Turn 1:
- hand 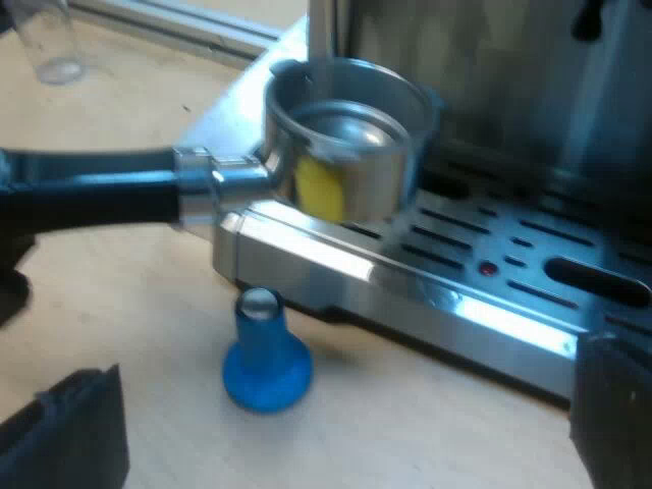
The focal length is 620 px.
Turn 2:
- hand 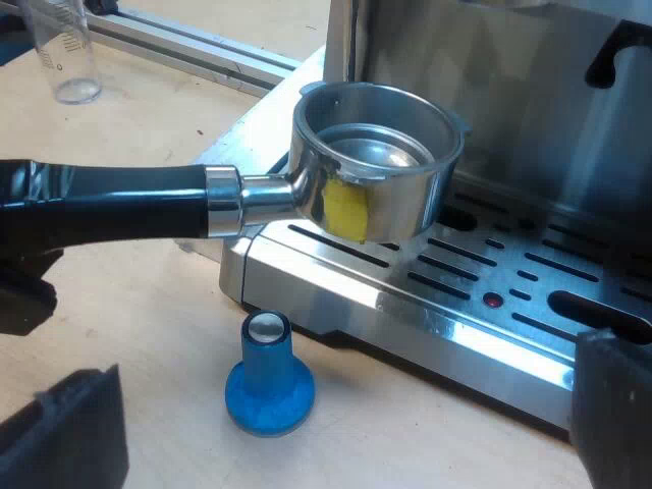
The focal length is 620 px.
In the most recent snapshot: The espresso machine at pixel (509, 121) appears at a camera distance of 37.7cm.
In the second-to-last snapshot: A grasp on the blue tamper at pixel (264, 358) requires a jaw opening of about 4.7cm.
